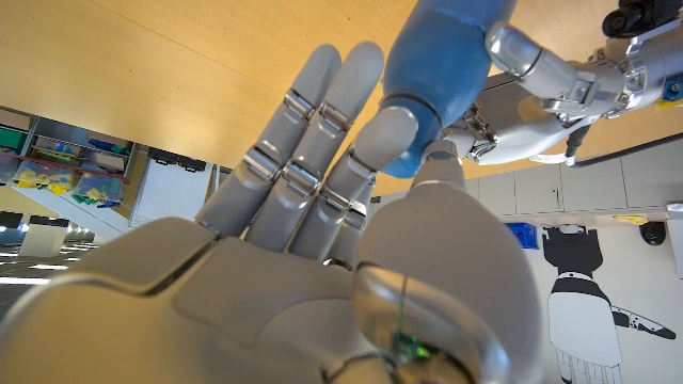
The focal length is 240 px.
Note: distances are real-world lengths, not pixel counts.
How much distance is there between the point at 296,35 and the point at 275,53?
0.266 ft

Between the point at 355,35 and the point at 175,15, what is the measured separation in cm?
37.9

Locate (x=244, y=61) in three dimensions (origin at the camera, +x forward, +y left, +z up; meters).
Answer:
(0.608, 0.237, 0.324)

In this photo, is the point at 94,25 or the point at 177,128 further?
the point at 177,128

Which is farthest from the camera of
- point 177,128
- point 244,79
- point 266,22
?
point 177,128

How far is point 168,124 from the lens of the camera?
1037 millimetres

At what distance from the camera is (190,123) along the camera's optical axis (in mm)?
1008

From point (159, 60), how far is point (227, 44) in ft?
0.731

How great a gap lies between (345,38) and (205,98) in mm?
536

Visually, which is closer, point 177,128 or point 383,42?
point 383,42

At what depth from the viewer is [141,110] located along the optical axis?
922 mm

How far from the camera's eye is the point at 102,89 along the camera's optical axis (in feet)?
2.594

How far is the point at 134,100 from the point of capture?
850 mm

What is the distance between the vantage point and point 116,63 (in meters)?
0.652

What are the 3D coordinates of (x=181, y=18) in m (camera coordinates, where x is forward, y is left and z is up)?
(0.499, 0.327, 0.349)

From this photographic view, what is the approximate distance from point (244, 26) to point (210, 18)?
0.068 meters

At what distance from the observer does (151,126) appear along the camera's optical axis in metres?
1.069

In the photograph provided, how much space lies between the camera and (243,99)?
30.85 inches

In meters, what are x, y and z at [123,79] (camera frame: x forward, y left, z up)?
(0.730, 0.660, 0.338)

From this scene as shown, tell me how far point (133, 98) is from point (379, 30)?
0.874 metres

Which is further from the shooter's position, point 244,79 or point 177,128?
point 177,128

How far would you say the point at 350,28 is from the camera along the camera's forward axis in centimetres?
49.9

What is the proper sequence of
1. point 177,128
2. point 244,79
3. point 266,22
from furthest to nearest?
point 177,128 > point 244,79 > point 266,22
